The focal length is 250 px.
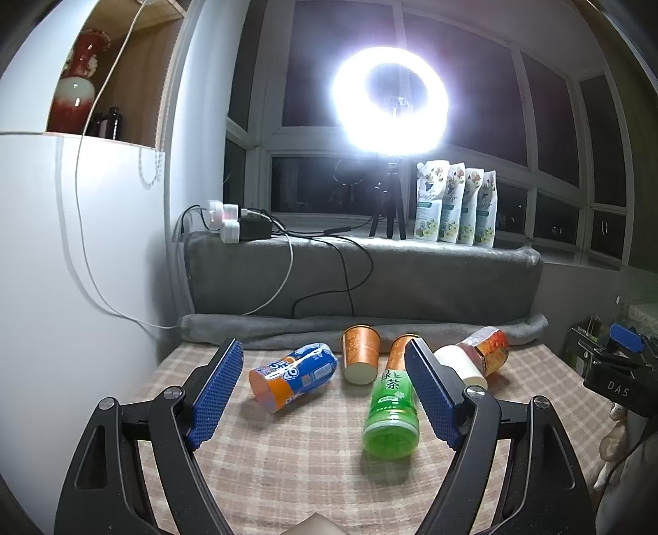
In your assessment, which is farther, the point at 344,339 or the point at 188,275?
the point at 188,275

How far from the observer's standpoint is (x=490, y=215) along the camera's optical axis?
607 millimetres

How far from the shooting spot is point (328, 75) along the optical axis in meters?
1.016

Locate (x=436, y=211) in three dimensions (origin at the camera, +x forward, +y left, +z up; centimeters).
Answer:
(61.4, -29.6, 16.5)

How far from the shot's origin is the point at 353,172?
1.192m

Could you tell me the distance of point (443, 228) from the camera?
648mm

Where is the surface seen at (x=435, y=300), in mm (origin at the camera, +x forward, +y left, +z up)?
(493, -231, -56)

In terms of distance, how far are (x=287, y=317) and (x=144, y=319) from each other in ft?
0.977

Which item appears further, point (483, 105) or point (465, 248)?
point (483, 105)

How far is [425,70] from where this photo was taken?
0.430m

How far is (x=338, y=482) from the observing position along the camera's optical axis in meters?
0.204

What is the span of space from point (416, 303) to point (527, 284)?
314 mm

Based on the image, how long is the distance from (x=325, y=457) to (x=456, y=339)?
0.350 metres

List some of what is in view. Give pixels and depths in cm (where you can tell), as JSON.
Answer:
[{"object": "white cabinet", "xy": [61, 288]}, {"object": "blue-orange cup", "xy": [292, 377], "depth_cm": 31.4}, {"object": "green tea cup", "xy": [390, 411], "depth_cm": 24.2}]

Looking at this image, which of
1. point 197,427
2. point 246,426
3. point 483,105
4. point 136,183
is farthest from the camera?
point 483,105

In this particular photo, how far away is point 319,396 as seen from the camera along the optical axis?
0.349 meters

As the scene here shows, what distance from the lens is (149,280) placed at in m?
0.417

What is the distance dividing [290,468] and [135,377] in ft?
1.121
